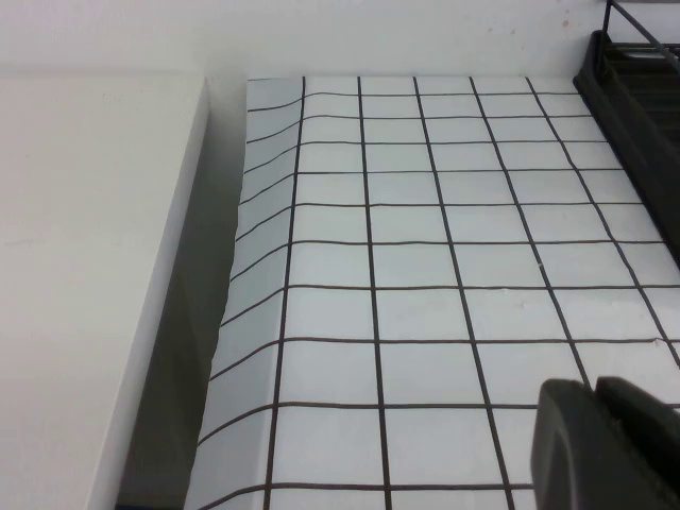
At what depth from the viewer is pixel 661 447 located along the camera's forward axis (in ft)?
0.30

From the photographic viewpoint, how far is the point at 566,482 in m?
0.10

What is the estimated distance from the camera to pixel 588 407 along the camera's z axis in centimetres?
10.0

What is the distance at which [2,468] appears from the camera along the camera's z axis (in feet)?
0.95

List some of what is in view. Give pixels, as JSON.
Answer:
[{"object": "grid-cloth table", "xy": [414, 244]}, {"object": "dish rack", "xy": [638, 117]}, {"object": "white block", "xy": [85, 266]}]

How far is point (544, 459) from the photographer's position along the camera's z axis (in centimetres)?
11.1

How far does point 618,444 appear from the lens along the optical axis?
0.294ft

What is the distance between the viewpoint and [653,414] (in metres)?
0.10

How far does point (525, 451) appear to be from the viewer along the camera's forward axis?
12.80 inches
